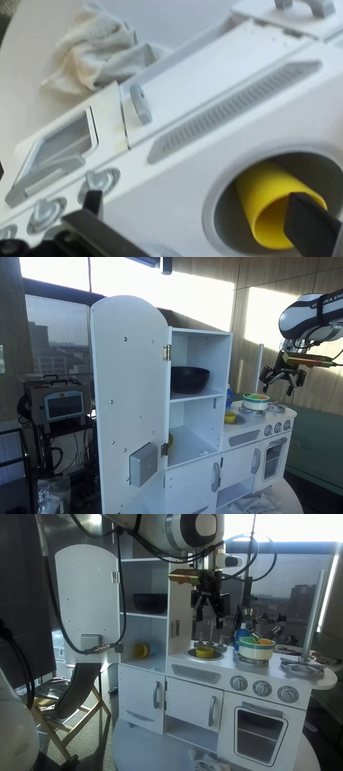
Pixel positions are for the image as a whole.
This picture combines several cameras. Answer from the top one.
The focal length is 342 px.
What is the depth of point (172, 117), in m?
0.400
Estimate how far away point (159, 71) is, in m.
0.579
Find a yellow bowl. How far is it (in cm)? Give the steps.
Position in the image: (262, 191)
Edge pixels: (250, 229), (296, 177)
Apparent size = √((296 - 250)² + (229 - 177)²) = 69 px
True size ≈ 6.9 cm
Distance = focal length · true size / apparent size = 342 · 6.9 / 69 = 34.2 cm
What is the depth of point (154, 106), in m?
0.464
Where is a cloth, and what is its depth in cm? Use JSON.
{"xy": [106, 47], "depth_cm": 67.1}
